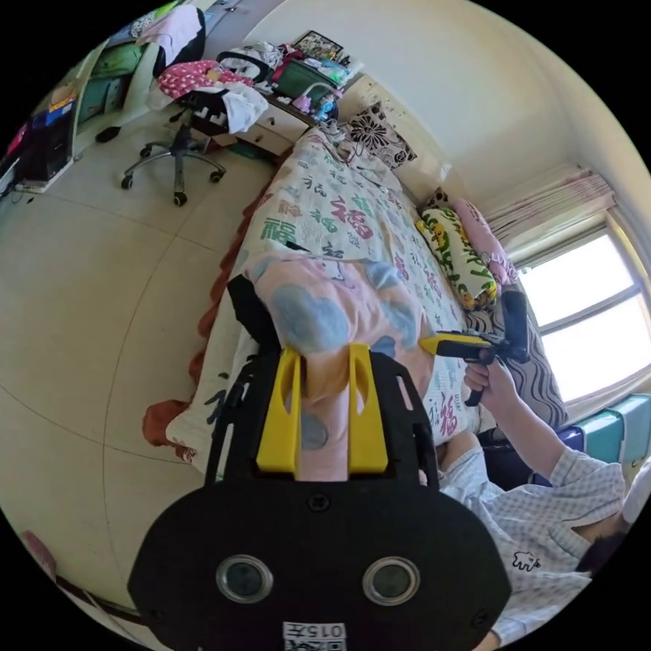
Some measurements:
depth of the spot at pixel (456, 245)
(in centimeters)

about 138.0 cm

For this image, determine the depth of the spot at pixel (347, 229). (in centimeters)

about 70.8 cm

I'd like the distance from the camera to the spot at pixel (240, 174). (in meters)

about 1.097 m

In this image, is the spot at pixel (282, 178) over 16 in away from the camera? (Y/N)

Y

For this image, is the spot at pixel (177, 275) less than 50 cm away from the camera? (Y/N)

N

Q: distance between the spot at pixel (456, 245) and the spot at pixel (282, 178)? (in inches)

about 54.8 in

